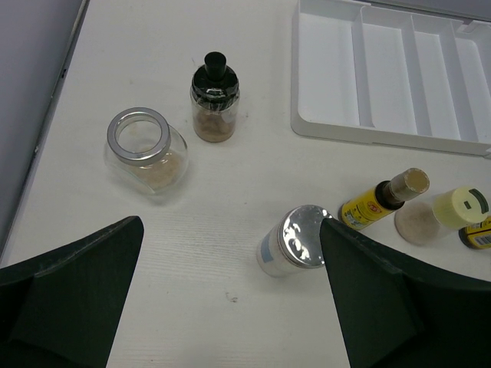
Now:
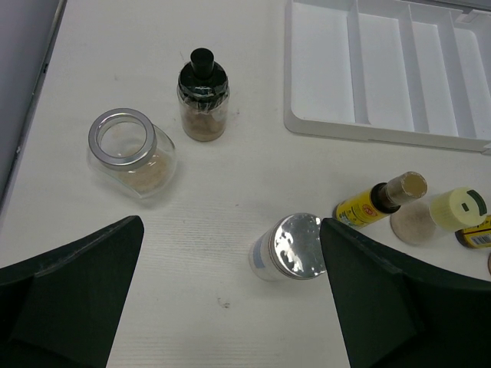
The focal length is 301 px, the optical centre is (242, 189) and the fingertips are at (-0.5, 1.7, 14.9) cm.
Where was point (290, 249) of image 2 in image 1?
[298, 238]
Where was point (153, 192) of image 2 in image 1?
[165, 189]
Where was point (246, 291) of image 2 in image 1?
[254, 286]
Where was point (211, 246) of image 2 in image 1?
[220, 242]
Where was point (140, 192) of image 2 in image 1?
[153, 188]
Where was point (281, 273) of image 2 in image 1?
[290, 262]
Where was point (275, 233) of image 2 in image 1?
[284, 223]
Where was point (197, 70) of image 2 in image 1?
[210, 72]
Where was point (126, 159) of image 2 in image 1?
[142, 155]
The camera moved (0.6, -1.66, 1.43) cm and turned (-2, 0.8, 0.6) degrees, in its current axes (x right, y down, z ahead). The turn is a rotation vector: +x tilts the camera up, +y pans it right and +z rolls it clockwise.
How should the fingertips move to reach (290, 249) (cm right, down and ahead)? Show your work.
Match in image 1: (298, 238)
Lens distortion: small
Without the rotation = (298, 238) rotated by (2, -0.8, -0.6) degrees = (294, 227)
Shift in y = 227 - 249 = -22 px
Pixels from centre = 227 - 189 = 38 px
Depth = (focal length * move down - pixels from centre * move ahead) / shift = (301 * (-1.66) - 38 * 1.43) / (-22) = (-499.66 - 54.34) / (-22) = -554 / (-22) = 25.2 cm
Right of the camera = (x - centre x) * depth / focal length = (290 - 242) * 25.2 / 301 = 4.0 cm
Down from the camera = (y - centre y) * depth / focal length = (249 - 189) * 25.2 / 301 = 5.0 cm
Offset = (right, down, depth) - fingertips = (4.0, 5.0, 25.2) - (-0.5, 1.7, 14.9) = (4.5, 3.3, 10.3) cm
Would closing now pinch that exact spot? no
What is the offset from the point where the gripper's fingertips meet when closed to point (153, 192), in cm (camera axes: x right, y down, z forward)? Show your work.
Match in image 1: (165, 189)
Lens distortion: small
Without the rotation = (165, 189) rotated by (2, -0.8, -0.6) degrees = (160, 179)
Shift in y = 179 - 192 = -13 px
Pixels from centre = 179 - 189 = -10 px
Depth = (focal length * move down - pixels from centre * move ahead) / shift = (301 * (-1.66) - (-10) * 1.43) / (-13) = (-499.66 - (-14.3)) / (-13) = -485.36 / (-13) = 37.3 cm
Right of the camera = (x - centre x) * depth / focal length = (153 - 242) * 37.3 / 301 = -11.0 cm
Down from the camera = (y - centre y) * depth / focal length = (192 - 189) * 37.3 / 301 = 0.4 cm
Offset = (right, down, depth) - fingertips = (-11.0, 0.4, 37.3) - (-0.5, 1.7, 14.9) = (-10.5, -1.3, 22.4) cm
Would closing now pinch that exact spot? no
